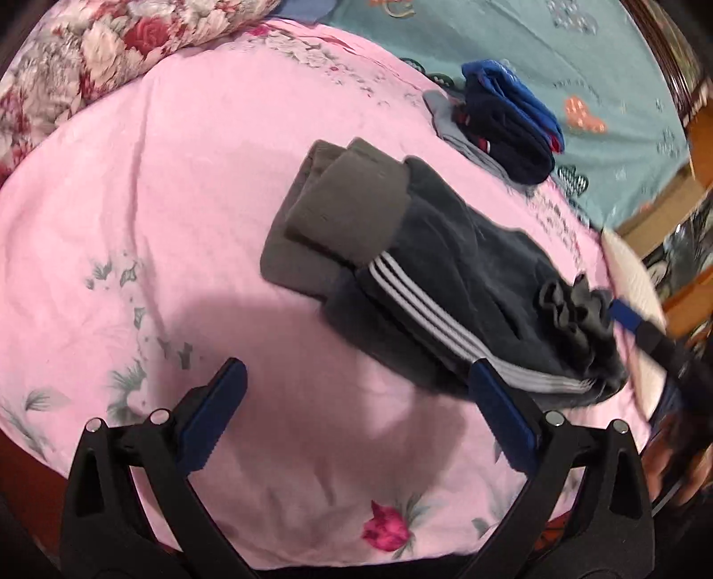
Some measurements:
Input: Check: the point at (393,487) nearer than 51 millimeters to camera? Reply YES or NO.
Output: NO
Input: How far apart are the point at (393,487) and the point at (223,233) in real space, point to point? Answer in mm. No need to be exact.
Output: 165 millimeters
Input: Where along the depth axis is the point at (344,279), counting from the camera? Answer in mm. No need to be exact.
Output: 135 millimeters
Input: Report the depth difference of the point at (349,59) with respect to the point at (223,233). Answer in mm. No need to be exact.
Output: 264 millimeters
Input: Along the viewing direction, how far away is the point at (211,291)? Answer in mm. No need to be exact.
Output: 124 millimeters
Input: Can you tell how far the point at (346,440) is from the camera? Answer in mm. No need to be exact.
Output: 111 millimeters
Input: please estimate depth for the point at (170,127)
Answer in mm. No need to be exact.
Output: 166 millimeters
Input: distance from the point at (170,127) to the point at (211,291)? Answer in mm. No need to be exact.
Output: 167 millimeters
